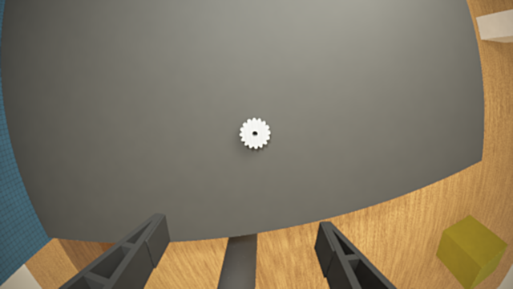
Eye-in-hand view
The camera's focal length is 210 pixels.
The gear is located 0.173 m from the end effector's fingertips.
To face pixel (304, 10) head-on, the hand should translate 0.068 m to the right and 0.176 m up.
The Euclidean distance from the gripper fingertips to pixel (338, 214) is 0.249 m.
The gap between the jaw tips and pixel (141, 164) is about 0.252 m.
